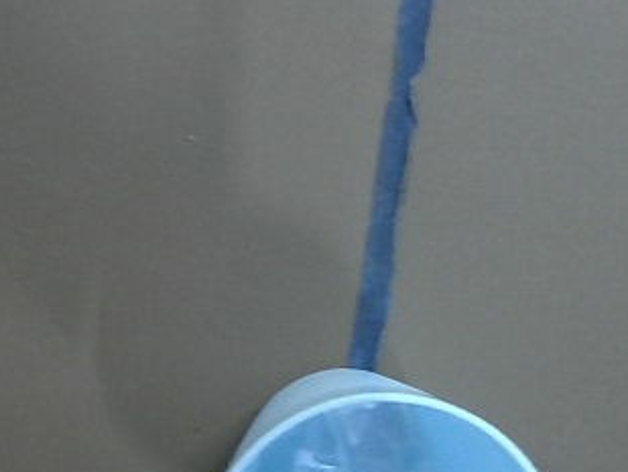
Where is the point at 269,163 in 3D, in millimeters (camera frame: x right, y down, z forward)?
(-13, -21, 271)

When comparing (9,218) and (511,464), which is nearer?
(511,464)

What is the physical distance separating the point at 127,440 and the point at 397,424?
0.078m

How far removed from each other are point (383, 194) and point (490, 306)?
46 millimetres

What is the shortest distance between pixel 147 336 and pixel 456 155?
0.339 ft

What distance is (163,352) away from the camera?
272 mm

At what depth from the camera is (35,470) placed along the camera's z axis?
270 millimetres

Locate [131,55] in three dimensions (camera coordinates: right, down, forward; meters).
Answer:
(-0.052, -0.051, 0.267)

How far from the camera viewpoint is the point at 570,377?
282mm

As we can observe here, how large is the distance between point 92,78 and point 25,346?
0.258 ft

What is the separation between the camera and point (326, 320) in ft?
0.902

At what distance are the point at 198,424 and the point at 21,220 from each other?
7.7 centimetres

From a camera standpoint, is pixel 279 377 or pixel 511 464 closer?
pixel 511 464

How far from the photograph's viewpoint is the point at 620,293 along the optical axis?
0.924 feet

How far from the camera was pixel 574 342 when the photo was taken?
11.07 inches

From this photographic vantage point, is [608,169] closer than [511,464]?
No

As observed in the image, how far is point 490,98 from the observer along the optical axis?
0.276 m

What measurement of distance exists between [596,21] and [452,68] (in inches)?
1.76

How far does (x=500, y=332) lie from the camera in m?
0.279

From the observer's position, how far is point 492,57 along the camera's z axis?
0.902ft

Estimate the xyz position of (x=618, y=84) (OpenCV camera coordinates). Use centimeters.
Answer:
(8.9, -4.4, 27.8)
